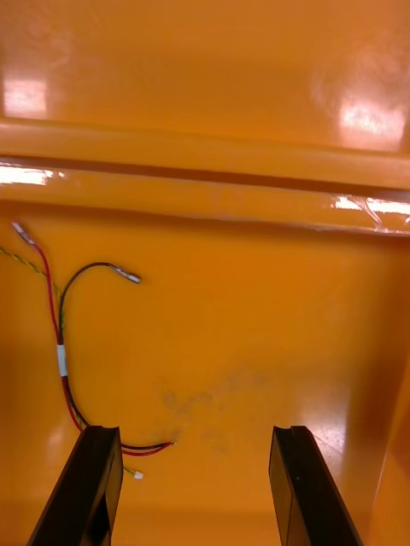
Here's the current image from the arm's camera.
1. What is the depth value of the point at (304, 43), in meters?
roughly 0.195m
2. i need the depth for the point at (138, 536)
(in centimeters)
roughly 26.5cm
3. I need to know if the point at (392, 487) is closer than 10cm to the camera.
no
